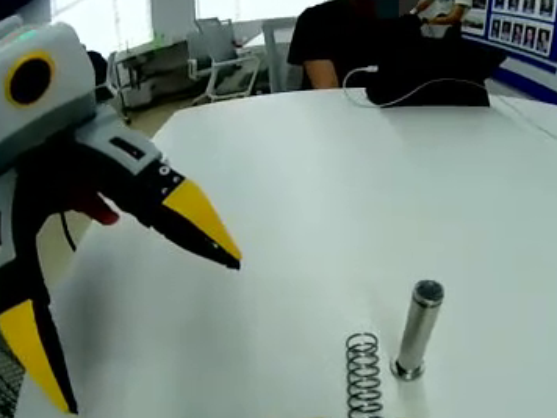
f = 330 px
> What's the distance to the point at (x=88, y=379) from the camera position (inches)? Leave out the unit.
6.0
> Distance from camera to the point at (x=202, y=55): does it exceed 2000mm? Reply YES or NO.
YES
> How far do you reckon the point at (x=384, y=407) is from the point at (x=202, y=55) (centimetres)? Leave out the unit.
415.4
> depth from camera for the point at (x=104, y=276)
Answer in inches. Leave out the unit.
9.0
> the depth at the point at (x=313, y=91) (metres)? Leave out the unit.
0.583
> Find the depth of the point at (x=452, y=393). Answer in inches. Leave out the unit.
4.6
